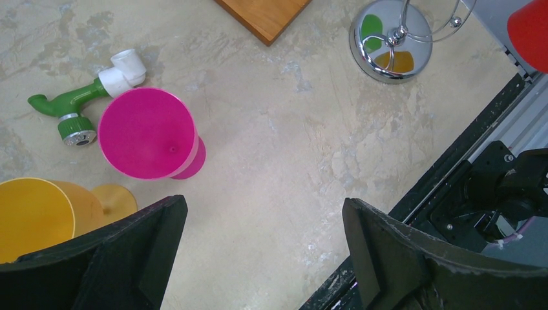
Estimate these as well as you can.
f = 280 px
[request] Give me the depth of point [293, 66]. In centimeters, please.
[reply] Its depth is about 44.9 centimeters.
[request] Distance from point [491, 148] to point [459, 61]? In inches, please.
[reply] The distance is about 6.6 inches.
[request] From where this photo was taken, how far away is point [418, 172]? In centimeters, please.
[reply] Point [418, 172] sits about 46.8 centimeters away.
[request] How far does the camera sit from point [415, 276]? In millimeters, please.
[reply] 73 millimeters, roughly.
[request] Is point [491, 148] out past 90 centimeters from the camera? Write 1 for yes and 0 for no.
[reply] 0
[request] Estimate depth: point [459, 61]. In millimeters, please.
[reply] Around 504 millimeters.
